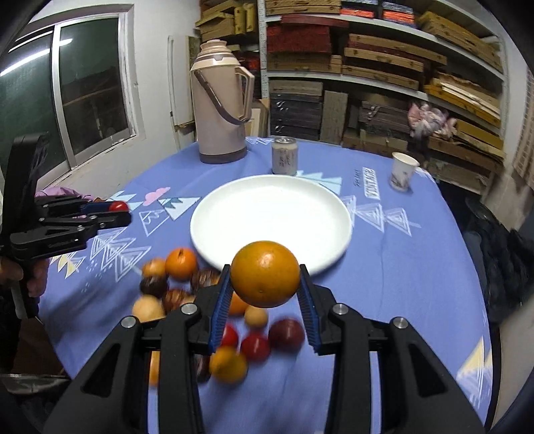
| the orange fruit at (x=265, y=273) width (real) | 3.6cm |
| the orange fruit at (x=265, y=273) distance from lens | 9.5cm |
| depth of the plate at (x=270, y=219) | 35.8cm |
